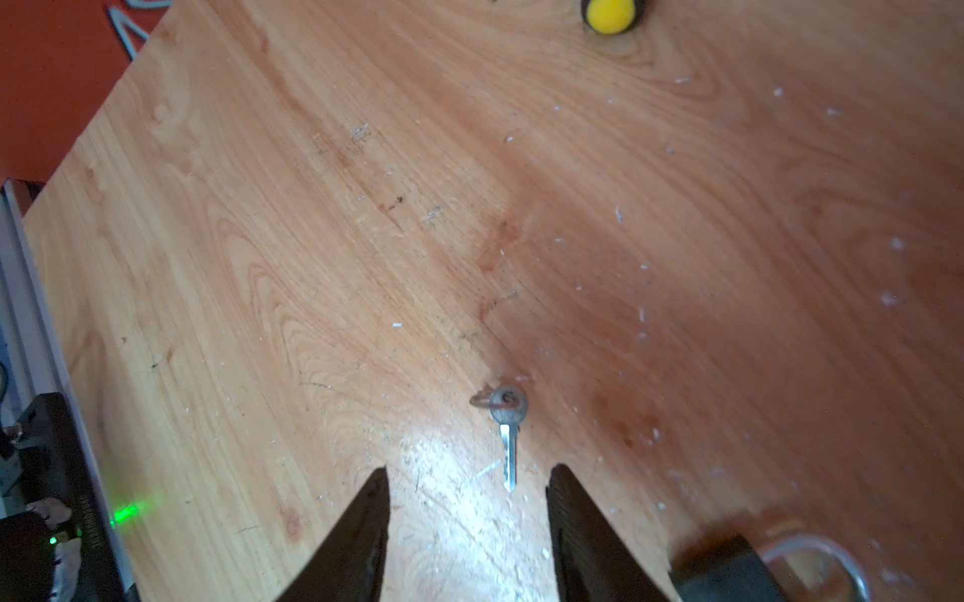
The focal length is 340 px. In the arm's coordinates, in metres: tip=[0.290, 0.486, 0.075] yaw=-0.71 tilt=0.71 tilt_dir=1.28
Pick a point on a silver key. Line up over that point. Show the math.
Silver key: at (506, 402)
Going straight down, the gripper lands at: (510, 438)
Offset right in the picture ~ -0.001 m
Offset up in the picture ~ 0.014 m
Picture right, in the arm's axes = (cos(yaw), sin(yaw)) = (cos(-0.71), sin(-0.71)) = (0.758, -0.652)
Picture up, in the arm's axes = (-sin(yaw), cos(yaw)) = (0.652, 0.758)
Move = offset right * picture right + offset up * picture up = -0.001 * (0.758, -0.652) + 0.014 * (0.652, 0.758) = (0.008, 0.011) m
Target = tip + move = (0.290, 0.486) + (0.008, 0.011) = (0.298, 0.497) m
Distance to move = sqrt(0.008**2 + 0.011**2) = 0.014 m
Lined up already (within 0.02 m)? 0.014 < 0.02, so yes
